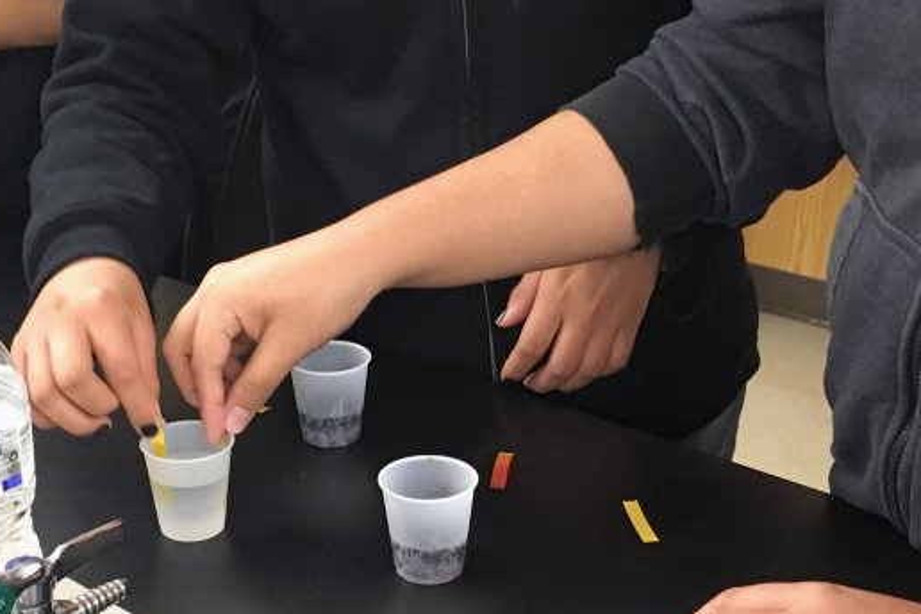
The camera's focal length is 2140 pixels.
Checking: how far is the empty plastic cup near 429,516 from my camera right now?
1.34 m
quick q: the point at 416,431 under 1 m from the cam?
no
how far away is the point at 882,22 from the camera in this shot
1.32 m
Is the point at 891,361 more distant from the camera than 3 m?
no
